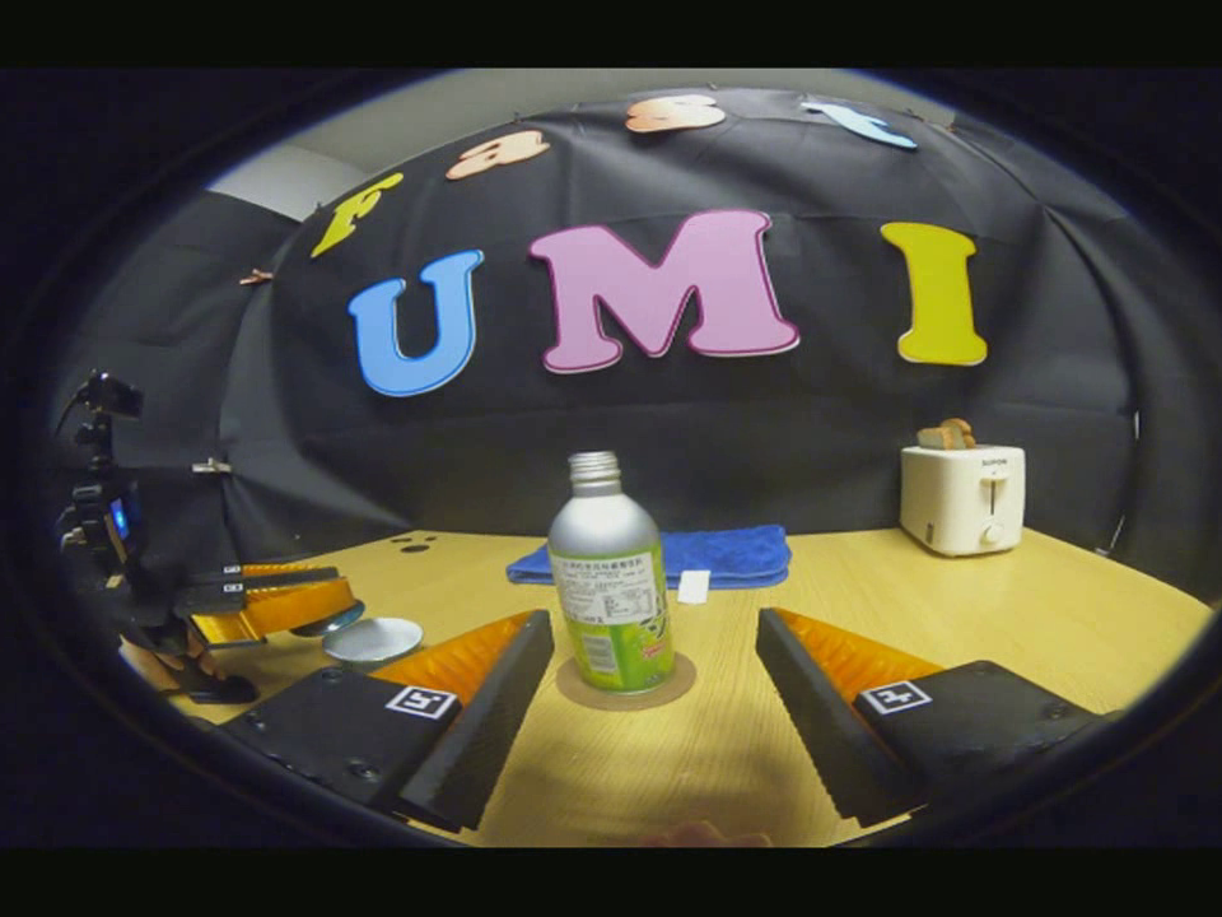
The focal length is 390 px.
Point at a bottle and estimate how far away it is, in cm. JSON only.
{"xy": [605, 552], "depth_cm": 19.2}
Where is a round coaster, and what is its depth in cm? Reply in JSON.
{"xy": [593, 698], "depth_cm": 21.6}
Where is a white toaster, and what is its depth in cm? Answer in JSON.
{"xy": [961, 482], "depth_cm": 34.6}
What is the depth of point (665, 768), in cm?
14.6
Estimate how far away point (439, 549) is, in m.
0.570
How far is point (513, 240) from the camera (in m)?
0.437
